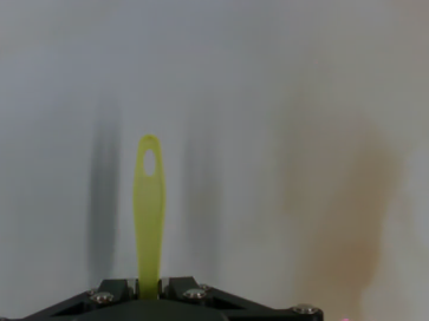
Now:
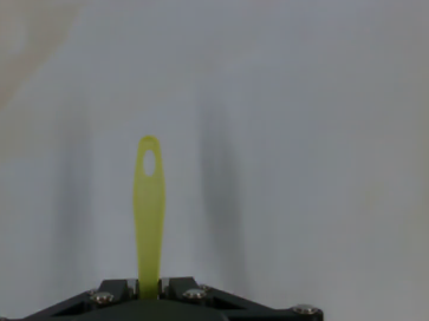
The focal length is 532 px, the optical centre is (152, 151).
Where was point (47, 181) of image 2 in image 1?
out of view
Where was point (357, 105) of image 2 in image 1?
[195, 99]
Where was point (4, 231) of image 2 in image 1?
out of view
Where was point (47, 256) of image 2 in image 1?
out of view
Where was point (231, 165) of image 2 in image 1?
[52, 140]
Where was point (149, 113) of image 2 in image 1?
out of view
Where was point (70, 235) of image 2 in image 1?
out of view
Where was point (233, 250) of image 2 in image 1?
[39, 231]
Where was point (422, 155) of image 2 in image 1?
[254, 162]
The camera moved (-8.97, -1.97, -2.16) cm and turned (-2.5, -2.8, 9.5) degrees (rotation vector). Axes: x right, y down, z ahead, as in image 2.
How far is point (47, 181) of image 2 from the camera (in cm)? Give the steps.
In image 1: out of view, so can't triangulate
Depth by eye ≈ 31.9 cm
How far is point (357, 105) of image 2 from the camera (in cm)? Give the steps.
In image 1: (195, 99)
Lens distortion: small
Without the rotation = (195, 99) rotated by (2.5, 2.8, -9.5) degrees = (210, 67)
Shift in x = 210 − 357 = -147 px
Pixels from centre = 210 − 152 = 58 px
Depth = (focal length × move right − pixels from centre × move ahead) / shift = (532 × (-8.97) − 58 × (-2.16)) / (-147) = (-4772.04 − (-125.28)) / (-147) = -4646.76 / (-147) = 31.6 cm
